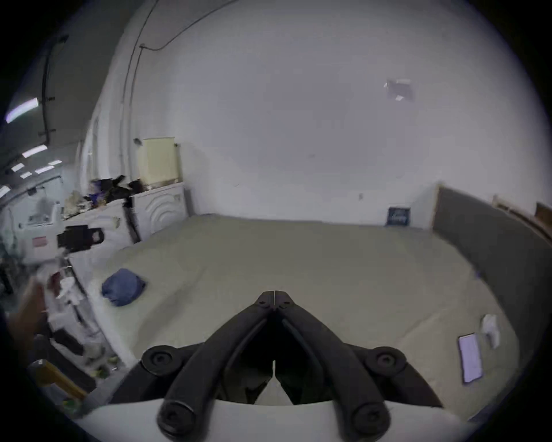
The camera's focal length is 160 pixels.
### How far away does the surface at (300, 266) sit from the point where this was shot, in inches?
25.4 in

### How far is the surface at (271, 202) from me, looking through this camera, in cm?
128.3 cm

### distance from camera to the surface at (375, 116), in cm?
80.2 cm

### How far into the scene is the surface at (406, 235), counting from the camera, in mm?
801 mm

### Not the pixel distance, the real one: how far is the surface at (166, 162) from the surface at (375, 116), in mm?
1830 mm

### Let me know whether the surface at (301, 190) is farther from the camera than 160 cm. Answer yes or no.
no

